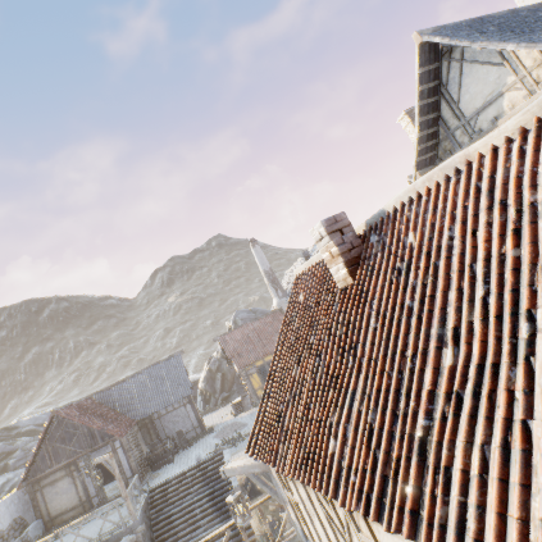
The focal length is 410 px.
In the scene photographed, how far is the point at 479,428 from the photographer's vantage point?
12.0ft

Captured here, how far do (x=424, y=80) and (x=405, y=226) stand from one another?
6.99 metres

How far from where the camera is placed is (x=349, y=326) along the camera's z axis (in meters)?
6.70

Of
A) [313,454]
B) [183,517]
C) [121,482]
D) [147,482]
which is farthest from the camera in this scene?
[147,482]

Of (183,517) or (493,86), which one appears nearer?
(493,86)

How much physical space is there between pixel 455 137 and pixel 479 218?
8.17 metres

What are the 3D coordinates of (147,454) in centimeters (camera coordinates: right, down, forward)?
(-797, 1160, 2631)

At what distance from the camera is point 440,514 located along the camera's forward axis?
3733 mm

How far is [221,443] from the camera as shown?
80.7 feet

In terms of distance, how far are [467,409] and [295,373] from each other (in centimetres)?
441

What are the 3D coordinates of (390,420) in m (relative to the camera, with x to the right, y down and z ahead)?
(1.28, 1.64, 4.81)

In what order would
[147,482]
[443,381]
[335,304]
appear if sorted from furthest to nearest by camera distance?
[147,482], [335,304], [443,381]

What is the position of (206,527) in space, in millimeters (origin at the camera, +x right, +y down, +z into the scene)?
(-3123, 11904, 19816)

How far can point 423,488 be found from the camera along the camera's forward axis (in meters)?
4.08

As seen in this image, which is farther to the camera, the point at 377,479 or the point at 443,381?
the point at 377,479

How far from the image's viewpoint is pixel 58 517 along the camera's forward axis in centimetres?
2283

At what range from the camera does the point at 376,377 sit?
17.6ft

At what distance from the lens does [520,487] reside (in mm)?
3181

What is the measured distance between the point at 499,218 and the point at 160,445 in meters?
27.6

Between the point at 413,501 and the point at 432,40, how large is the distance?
33.7 feet

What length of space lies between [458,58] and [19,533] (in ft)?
93.3

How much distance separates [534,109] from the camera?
445 cm

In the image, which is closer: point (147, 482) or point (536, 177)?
point (536, 177)
